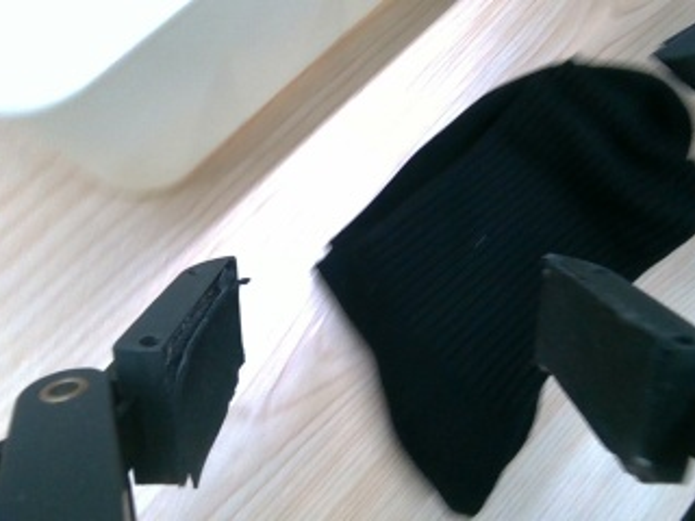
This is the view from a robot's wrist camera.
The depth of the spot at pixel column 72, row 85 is 112 mm.
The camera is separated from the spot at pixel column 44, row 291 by 176 mm.
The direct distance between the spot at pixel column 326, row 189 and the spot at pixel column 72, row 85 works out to 96 mm.
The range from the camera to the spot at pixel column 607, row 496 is 161 mm.
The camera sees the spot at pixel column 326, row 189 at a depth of 188 mm.
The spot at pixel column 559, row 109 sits 180 mm from the camera.
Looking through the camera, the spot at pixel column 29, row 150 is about 190 mm away.
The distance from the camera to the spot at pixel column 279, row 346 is 173 mm.
